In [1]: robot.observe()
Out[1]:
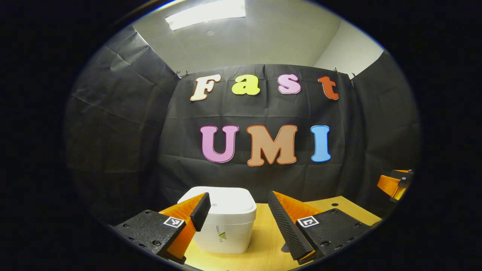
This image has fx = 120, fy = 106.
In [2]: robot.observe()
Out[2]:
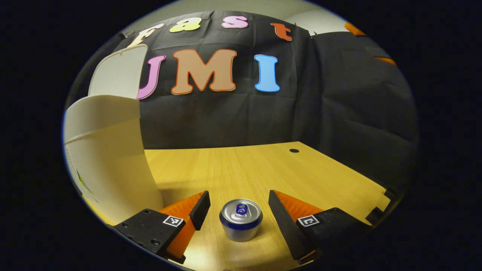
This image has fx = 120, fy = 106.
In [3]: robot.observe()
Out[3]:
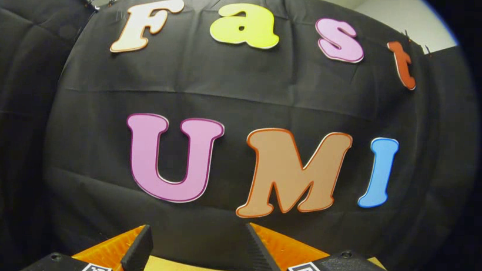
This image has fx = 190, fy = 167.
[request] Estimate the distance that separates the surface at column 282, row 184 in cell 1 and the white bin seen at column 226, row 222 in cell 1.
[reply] 0.601 m
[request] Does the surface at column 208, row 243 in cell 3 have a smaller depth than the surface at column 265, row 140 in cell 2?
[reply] yes
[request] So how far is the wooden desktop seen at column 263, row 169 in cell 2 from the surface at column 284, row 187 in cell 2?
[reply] 0.119 m
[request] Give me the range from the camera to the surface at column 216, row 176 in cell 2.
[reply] 0.363 m
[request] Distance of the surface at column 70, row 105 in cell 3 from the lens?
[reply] 0.447 m
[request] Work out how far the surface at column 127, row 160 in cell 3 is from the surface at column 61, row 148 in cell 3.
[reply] 0.307 m
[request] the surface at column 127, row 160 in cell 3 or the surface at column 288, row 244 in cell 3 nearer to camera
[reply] the surface at column 288, row 244 in cell 3
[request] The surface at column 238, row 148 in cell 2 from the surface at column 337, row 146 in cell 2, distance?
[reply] 0.714 m
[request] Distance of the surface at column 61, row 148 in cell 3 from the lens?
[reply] 0.435 m
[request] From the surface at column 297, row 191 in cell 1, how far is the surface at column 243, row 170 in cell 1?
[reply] 0.426 m
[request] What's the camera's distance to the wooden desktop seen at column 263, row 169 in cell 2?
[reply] 0.410 m
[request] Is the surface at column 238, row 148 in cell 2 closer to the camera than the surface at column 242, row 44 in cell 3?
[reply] no
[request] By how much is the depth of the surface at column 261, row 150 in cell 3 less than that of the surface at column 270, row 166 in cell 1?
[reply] 0.266 m
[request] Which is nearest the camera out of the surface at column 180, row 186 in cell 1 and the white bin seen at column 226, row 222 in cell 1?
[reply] the white bin seen at column 226, row 222 in cell 1
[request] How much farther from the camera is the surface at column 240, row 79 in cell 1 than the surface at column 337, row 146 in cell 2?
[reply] 0.242 m
